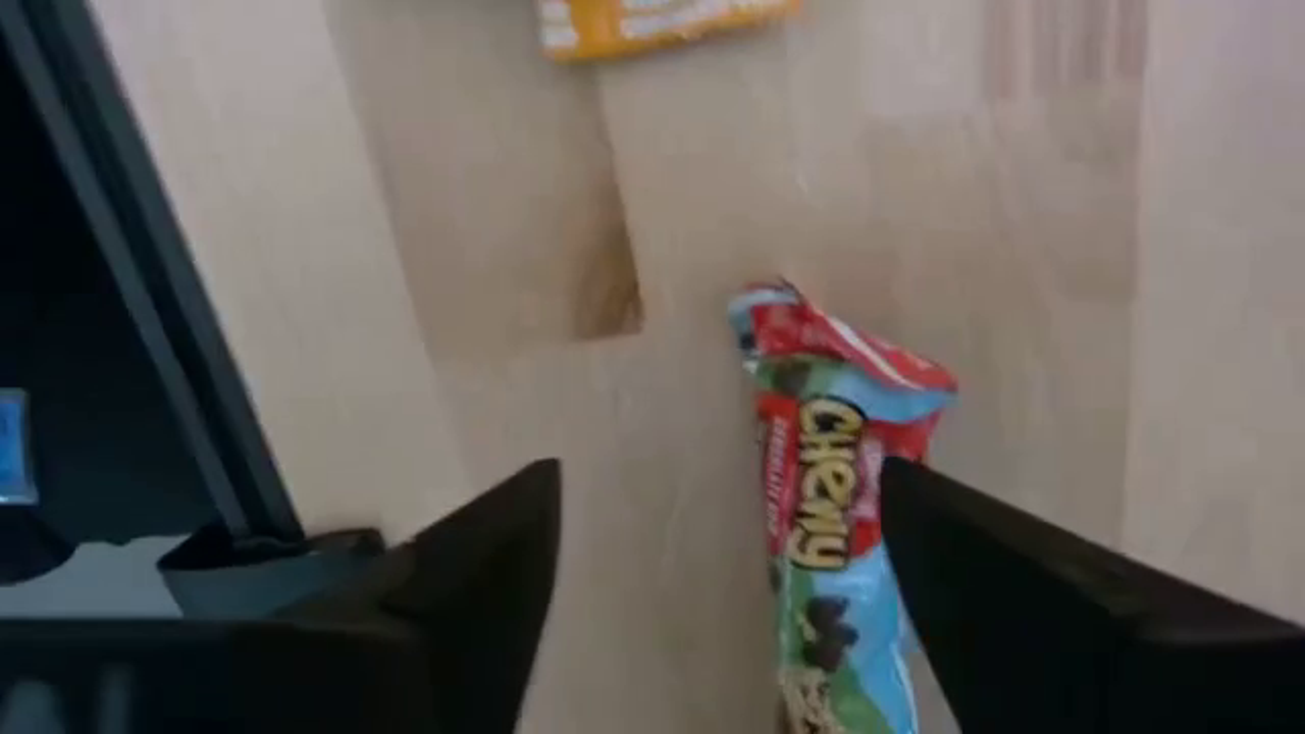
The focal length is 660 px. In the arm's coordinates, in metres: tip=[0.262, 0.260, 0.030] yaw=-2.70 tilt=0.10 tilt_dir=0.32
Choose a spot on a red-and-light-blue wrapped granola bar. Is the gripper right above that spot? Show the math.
Red-and-light-blue wrapped granola bar: at (832, 492)
Going straight down, the gripper lands at: (720, 404)
Gap right in the image: about 0.020 m
Gap up in the image: about -0.006 m
Image right, in the arm's axes = (cos(yaw), sin(yaw)) = (cos(-2.70), sin(-2.70)) = (-0.904, -0.427)
Image up, in the arm's axes = (-sin(yaw), cos(yaw)) = (0.427, -0.904)
Move = gap right * image right + gap up * image up = 0.020 * (-0.904, -0.427) + (-0.006) * (0.427, -0.904) = (-0.021, -0.003) m
New position = tip + move = (0.262, 0.260) + (-0.021, -0.003) = (0.241, 0.257) m
Length of the move = sqrt((-0.021)^2 + (-0.003)^2) = 0.021 m
Lined up (within 0.02 m)? 0.021 >= 0.02, so no
